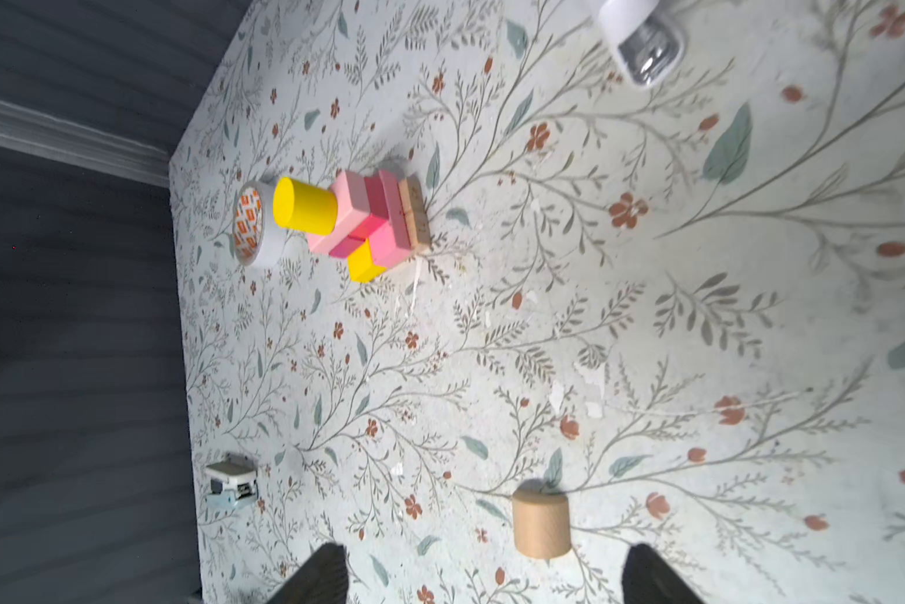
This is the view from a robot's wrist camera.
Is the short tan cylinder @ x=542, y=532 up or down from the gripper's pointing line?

The gripper should go down.

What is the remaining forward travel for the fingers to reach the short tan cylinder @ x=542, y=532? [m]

Still 0.090 m.

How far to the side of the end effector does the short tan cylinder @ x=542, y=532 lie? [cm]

3.4 cm right, approximately.

